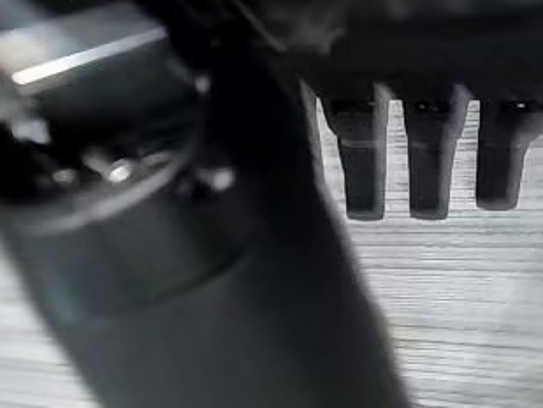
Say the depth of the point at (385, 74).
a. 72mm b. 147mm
a. 72mm
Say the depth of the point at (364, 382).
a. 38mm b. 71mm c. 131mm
b. 71mm
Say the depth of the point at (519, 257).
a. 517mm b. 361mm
a. 517mm
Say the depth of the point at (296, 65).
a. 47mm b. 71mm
b. 71mm
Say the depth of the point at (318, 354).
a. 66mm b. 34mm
a. 66mm
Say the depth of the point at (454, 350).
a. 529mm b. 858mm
a. 529mm
